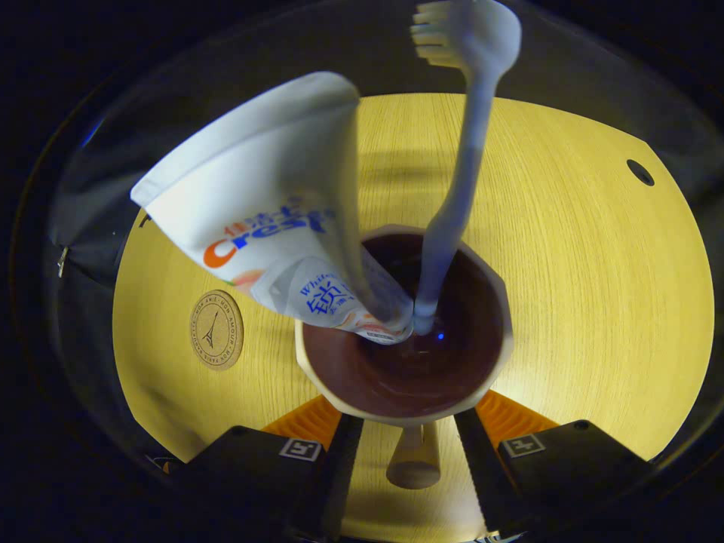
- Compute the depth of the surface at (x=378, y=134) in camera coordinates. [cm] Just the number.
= 24.2
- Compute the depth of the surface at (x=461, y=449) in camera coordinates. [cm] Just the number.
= 12.8
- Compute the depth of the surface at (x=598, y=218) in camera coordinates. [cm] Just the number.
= 14.4
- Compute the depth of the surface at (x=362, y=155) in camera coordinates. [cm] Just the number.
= 23.6
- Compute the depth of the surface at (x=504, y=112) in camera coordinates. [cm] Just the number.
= 21.0
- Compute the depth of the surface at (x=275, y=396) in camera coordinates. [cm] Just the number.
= 18.2
